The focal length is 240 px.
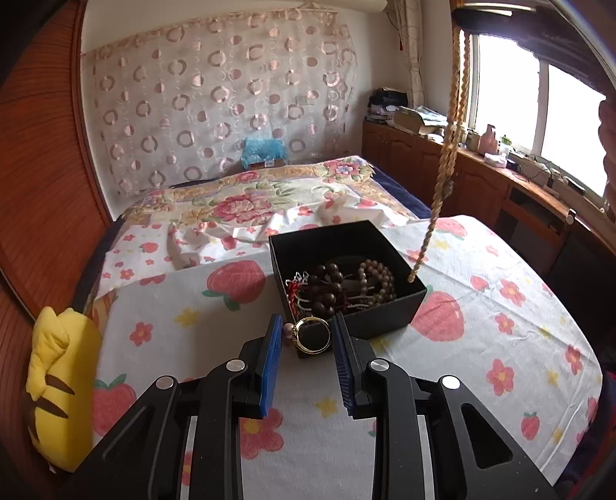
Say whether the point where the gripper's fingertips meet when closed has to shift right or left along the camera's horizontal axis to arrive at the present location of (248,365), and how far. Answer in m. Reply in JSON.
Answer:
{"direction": "left", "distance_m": 0.021}

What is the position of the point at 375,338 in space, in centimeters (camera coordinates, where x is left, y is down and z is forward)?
(-7.0, 7.9, 22.7)

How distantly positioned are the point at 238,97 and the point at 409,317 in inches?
78.60

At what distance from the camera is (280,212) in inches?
36.66

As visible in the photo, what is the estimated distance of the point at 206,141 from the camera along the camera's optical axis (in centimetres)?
163.9

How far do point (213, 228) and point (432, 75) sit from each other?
2.142 m

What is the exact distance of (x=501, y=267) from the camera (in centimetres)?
30.1

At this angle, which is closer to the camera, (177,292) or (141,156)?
(177,292)

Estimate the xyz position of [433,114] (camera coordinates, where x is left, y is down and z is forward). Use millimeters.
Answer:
(-965, -1126, 1367)

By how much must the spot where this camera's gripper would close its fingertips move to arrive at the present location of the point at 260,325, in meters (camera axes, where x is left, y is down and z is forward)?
(0.050, 0.033, 0.111)

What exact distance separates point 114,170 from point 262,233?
5.716 ft

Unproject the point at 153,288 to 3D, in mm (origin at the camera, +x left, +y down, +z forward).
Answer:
(214, 38, 279)

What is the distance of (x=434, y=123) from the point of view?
1341 millimetres

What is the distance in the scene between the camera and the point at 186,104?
1.371m

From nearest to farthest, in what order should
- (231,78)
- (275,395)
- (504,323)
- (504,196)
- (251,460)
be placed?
(251,460) → (275,395) → (504,323) → (504,196) → (231,78)

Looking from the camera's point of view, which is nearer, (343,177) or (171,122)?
(343,177)

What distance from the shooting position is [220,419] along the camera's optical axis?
0.050 m

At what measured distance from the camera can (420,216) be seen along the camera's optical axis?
0.963 m

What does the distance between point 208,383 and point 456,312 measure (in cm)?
28.1

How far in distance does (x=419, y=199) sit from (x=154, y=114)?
219.8cm

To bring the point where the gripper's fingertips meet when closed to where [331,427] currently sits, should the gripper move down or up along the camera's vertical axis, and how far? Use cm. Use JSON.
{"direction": "down", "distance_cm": 10.3}

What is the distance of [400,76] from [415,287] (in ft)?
7.845

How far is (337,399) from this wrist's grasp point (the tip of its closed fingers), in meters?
0.103

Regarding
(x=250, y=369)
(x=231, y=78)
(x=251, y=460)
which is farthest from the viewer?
(x=231, y=78)

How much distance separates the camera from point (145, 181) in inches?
63.33

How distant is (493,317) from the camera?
0.233 metres

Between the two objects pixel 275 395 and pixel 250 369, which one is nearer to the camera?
pixel 250 369
